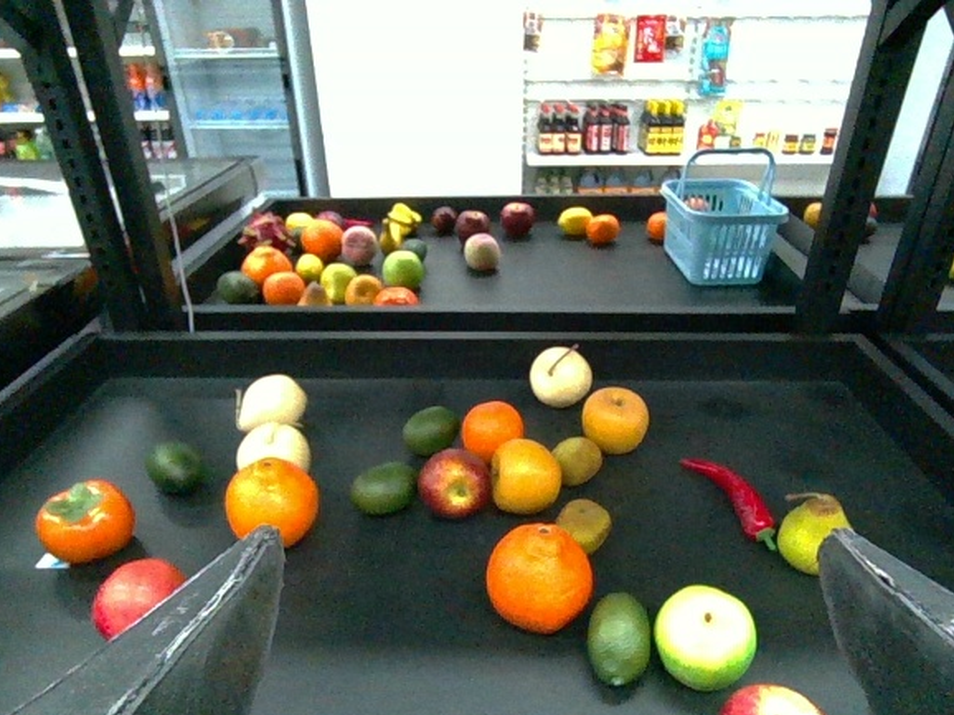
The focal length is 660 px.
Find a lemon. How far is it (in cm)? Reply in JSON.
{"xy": [575, 222], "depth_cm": 177.8}
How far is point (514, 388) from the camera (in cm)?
102.6
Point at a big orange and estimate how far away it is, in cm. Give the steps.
Position in the image: (321, 238)
Opposite edges: (303, 228), (340, 248)
Span in the image = √((340 - 303)² + (248 - 228)²) = 42 px
Physical span ≈ 10.1 cm
Distance = focal length × physical span / span in the image = 660 × 10.1 / 42 = 158.7 cm
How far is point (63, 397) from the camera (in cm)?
95.2
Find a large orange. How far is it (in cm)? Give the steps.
Position in the image: (537, 577)
Opposite edges: (500, 539), (577, 617)
Span in the image = √((577 - 500)² + (617 - 539)²) = 110 px
Physical span ≈ 9.9 cm
Distance = focal length × physical span / span in the image = 660 × 9.9 / 110 = 59.4 cm
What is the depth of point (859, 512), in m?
0.75
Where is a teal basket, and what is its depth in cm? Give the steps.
Position in the image: (720, 243)
Opposite edges: (667, 217), (786, 217)
Span in the image = 786 - 667 = 119 px
Physical span ≈ 26.7 cm
Distance = focal length × physical span / span in the image = 660 × 26.7 / 119 = 148.1 cm
